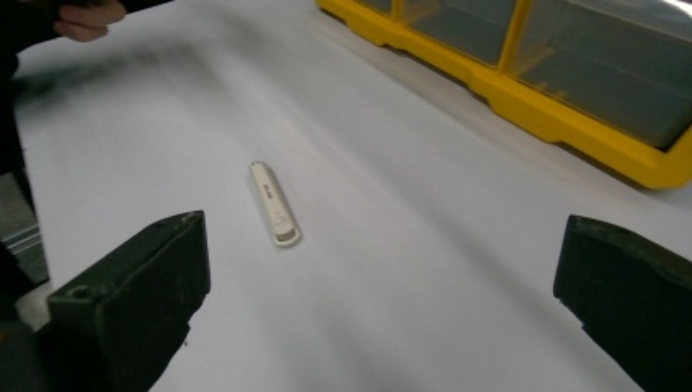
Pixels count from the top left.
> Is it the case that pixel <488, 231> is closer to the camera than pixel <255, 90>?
yes
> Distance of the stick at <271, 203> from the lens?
227 mm
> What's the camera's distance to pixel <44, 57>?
395 mm
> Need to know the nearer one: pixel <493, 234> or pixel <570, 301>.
pixel <570, 301>
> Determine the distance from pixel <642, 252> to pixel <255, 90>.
316 mm
